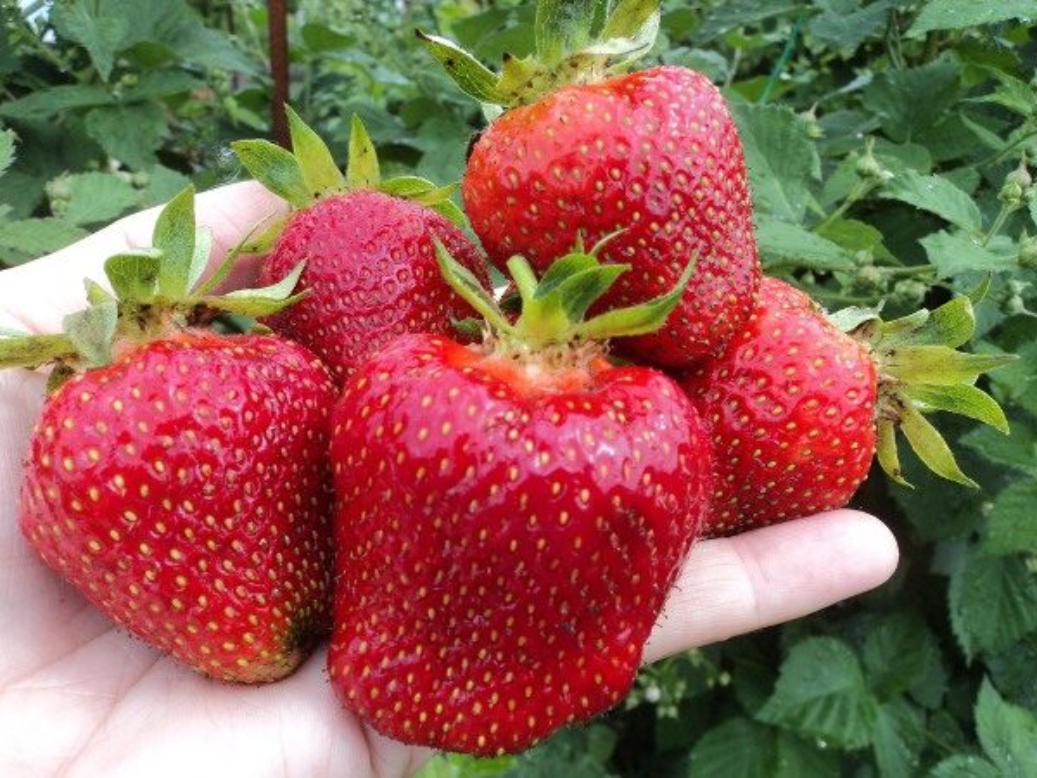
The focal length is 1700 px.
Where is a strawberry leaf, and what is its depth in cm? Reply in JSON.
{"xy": [939, 365], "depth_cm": 29.3}
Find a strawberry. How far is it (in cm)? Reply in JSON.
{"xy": [508, 519], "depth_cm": 24.7}
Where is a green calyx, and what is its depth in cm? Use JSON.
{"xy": [560, 301], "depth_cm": 24.9}
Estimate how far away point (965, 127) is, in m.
0.375
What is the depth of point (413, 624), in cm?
25.9
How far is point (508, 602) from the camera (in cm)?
25.4
